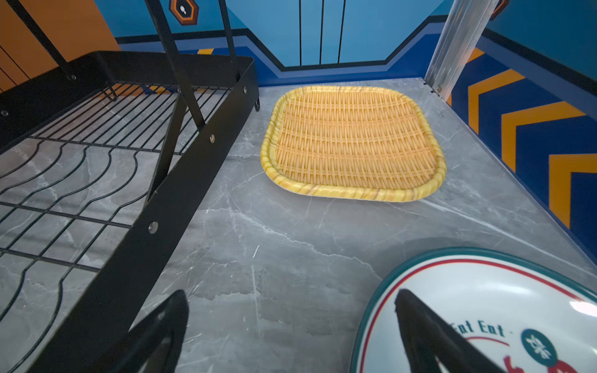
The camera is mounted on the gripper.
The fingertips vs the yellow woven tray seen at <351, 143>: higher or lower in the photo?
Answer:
Lower
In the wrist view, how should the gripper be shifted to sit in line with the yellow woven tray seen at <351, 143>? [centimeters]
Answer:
7.5 centimeters right, 0.9 centimeters up
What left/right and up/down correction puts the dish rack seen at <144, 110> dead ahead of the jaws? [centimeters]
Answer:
24.7 centimeters left, 3.2 centimeters up
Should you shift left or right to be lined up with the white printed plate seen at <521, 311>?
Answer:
Right
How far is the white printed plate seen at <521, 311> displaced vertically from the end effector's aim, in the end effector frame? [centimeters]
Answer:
5.5 centimeters down
